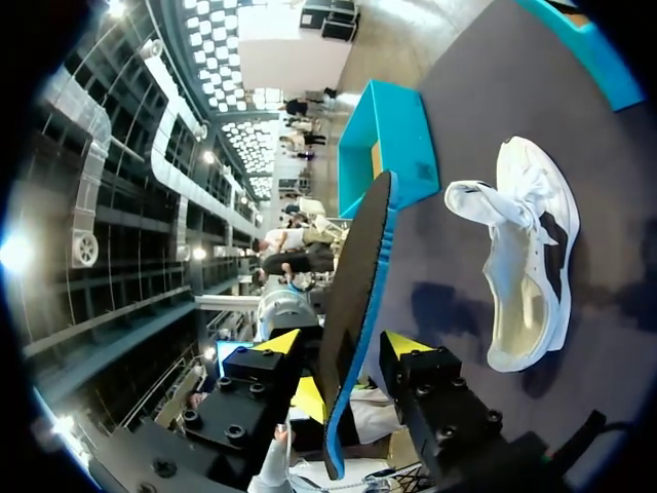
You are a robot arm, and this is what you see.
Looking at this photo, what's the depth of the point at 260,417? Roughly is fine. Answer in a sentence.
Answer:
In camera coordinates, the point at 260,417 has a depth of 0.05 m.
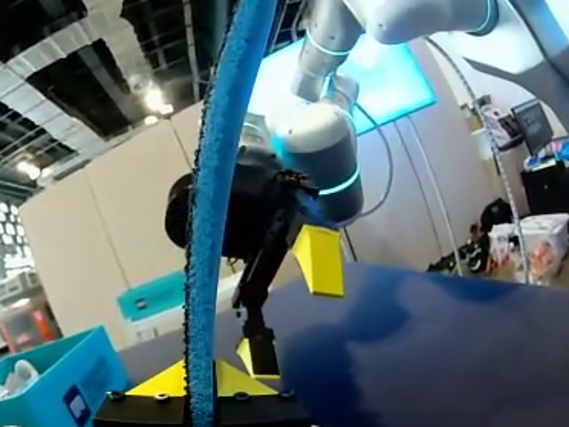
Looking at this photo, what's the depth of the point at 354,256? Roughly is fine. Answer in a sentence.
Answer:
In camera coordinates, the point at 354,256 has a depth of 2.22 m.
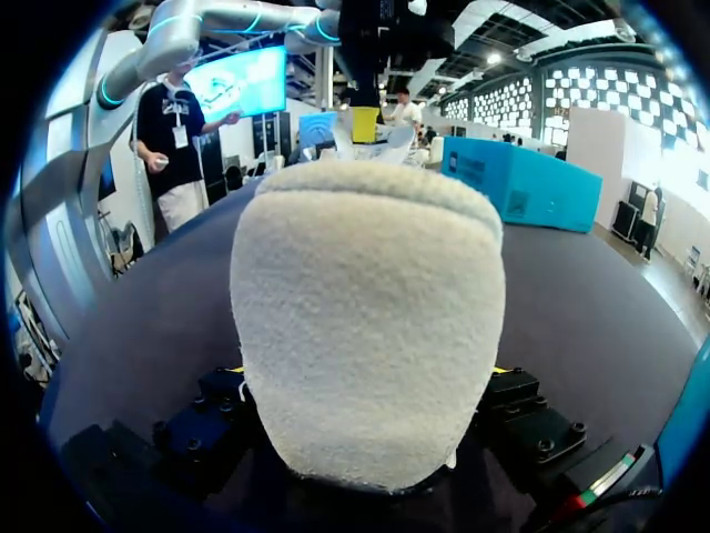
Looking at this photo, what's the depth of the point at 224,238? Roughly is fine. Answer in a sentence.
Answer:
In camera coordinates, the point at 224,238 has a depth of 0.31 m.
